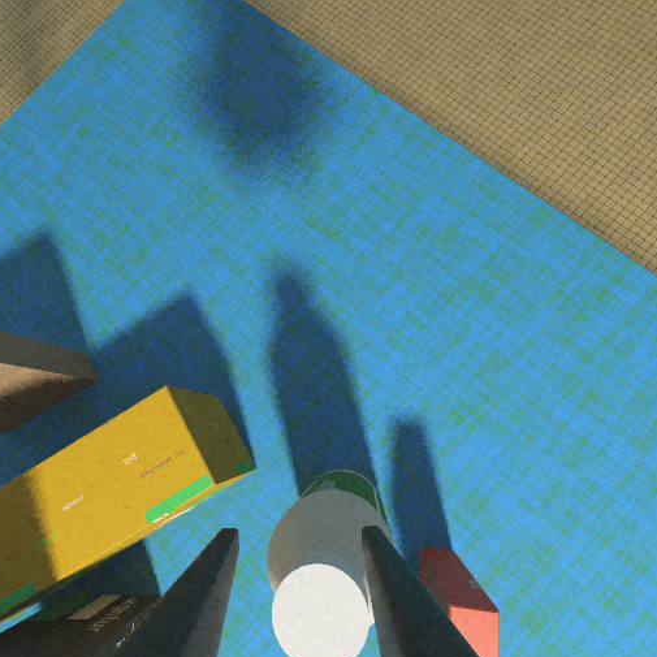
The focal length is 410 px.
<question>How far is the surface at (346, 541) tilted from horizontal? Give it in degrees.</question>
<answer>66</answer>
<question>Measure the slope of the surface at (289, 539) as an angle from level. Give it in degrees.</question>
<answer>66</answer>
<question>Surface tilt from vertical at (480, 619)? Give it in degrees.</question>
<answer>90</answer>
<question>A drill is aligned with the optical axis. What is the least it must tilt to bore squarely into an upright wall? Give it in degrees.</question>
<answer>76</answer>
